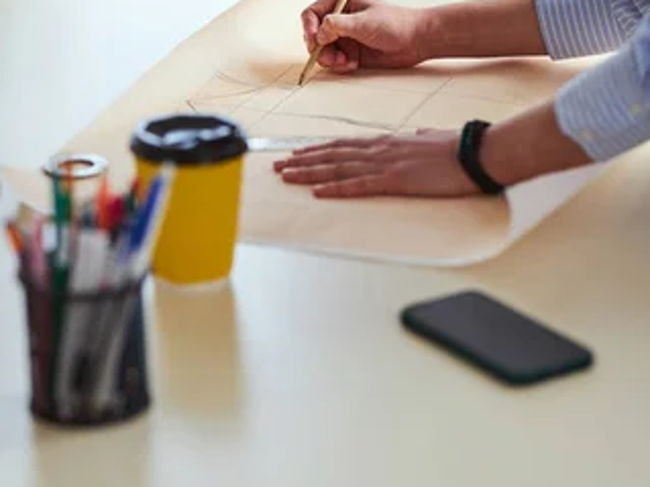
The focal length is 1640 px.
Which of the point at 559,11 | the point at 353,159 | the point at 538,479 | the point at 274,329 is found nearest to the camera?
the point at 538,479

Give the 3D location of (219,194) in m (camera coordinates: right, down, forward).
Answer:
(-0.07, -0.03, 1.12)

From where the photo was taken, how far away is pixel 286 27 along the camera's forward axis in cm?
169

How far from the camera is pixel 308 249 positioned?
1221 mm

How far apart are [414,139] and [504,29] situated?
1.03 feet

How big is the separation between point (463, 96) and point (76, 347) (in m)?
0.65

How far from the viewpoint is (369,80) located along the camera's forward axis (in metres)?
1.57

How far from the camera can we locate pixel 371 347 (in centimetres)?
107

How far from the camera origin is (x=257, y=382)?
1.03 m

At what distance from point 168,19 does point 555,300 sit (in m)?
0.79

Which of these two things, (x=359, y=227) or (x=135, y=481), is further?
(x=359, y=227)

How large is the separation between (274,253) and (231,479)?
0.32 meters

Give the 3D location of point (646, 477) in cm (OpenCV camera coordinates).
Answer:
(18, 13, 92)

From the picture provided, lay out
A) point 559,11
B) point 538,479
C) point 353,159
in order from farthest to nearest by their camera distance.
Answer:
1. point 559,11
2. point 353,159
3. point 538,479

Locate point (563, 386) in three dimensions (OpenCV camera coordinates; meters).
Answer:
(0.15, 0.09, 1.02)

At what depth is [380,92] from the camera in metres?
1.53

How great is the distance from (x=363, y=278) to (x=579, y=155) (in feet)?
0.66

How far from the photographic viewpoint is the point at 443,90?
153 cm

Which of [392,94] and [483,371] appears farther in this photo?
[392,94]

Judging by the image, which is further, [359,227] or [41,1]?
[41,1]

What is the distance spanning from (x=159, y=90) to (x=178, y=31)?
244 mm

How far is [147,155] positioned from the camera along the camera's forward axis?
3.67 feet

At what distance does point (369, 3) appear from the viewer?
5.36 feet
